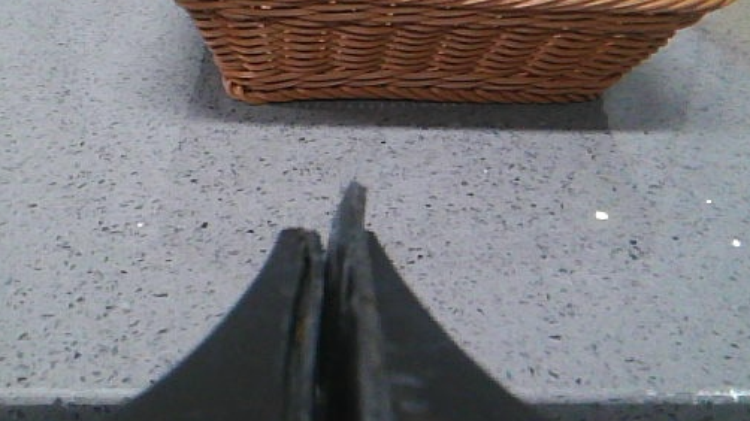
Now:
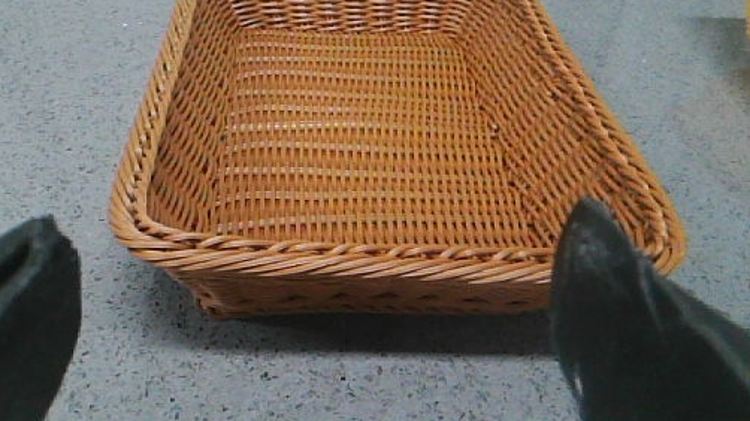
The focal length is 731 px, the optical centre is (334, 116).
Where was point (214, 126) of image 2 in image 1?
out of view
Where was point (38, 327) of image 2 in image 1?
on the gripper
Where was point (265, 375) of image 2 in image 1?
[302, 139]
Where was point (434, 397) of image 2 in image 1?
[480, 155]
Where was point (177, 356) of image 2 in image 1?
[210, 126]
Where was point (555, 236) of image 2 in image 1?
hidden
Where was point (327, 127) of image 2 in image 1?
out of view
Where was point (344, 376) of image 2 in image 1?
[384, 141]
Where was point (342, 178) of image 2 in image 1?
hidden
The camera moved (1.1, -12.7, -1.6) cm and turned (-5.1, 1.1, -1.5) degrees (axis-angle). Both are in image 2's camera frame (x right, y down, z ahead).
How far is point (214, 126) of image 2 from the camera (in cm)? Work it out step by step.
In image 1: out of view, so can't triangulate
Depth ≈ 43.2 cm
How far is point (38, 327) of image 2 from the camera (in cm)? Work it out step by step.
In image 1: it moves with the camera, so can't triangulate
Depth ≈ 8.8 cm
